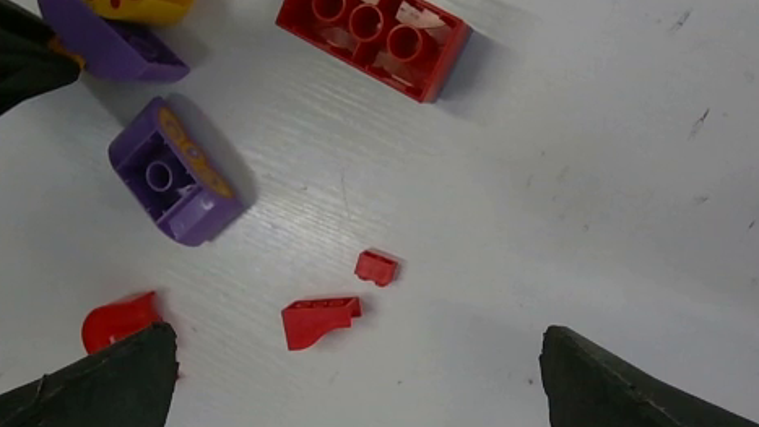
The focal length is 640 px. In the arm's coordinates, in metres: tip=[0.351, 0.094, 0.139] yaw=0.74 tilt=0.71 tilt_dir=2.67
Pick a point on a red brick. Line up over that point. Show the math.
Red brick: pixel (369, 20)
Going straight down, the gripper lands at: (457, 241)
Offset right in the picture ≈ -0.030 m
Offset up in the picture ≈ 0.086 m
Picture right, in the arm's axes = (cos(yaw), sin(yaw)) = (cos(0.74), sin(0.74)) = (0.738, 0.674)
Picture up, in the arm's axes = (-sin(yaw), cos(yaw)) = (-0.674, 0.738)
Move = offset right · picture right + offset up · picture up = -0.030 · (0.738, 0.674) + 0.086 · (-0.674, 0.738) = (-0.080, 0.043) m
New position = tip + move = (0.351, 0.094) + (-0.080, 0.043) = (0.271, 0.137) m
Length of the move = √((-0.080)² + 0.043²) = 0.091 m
Lined up before moving (within 0.02 m)? 0.091 ≥ 0.02, so no
